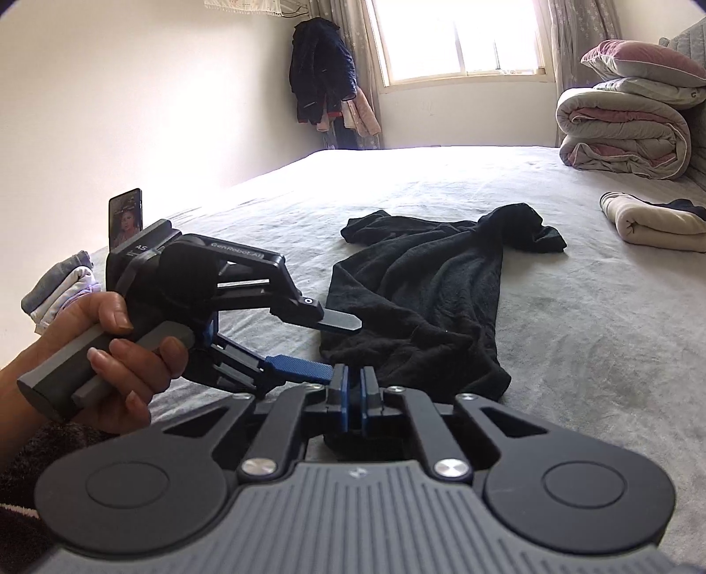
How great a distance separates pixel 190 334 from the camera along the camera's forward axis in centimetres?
19.8

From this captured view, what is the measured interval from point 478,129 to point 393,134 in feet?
2.459

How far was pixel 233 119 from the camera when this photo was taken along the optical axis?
6.470 feet

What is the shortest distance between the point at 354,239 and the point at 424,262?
15.4 cm

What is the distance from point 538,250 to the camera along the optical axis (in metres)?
0.390

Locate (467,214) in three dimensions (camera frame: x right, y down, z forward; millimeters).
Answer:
(205, -143, 561)

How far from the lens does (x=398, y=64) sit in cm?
234.3

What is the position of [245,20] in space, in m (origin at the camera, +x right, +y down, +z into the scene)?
(-0.833, -2.063, 1.732)

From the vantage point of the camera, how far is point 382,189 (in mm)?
835

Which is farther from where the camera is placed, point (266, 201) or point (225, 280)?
point (266, 201)

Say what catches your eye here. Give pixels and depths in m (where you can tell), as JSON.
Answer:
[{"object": "folded cream garment", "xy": [653, 223]}, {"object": "phone", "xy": [126, 217], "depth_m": 0.453}, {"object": "grey plush bed", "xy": [596, 353], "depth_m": 0.215}, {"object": "black knitted garment", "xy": [424, 305]}]

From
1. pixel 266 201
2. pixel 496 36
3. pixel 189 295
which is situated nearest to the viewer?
pixel 189 295

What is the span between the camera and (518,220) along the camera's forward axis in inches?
15.91

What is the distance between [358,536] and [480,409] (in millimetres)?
52

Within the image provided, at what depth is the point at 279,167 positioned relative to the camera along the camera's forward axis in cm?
243.8

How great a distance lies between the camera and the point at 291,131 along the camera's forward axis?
8.097ft

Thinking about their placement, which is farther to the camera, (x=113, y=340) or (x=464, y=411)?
(x=113, y=340)

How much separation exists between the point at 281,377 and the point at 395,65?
2.979 metres
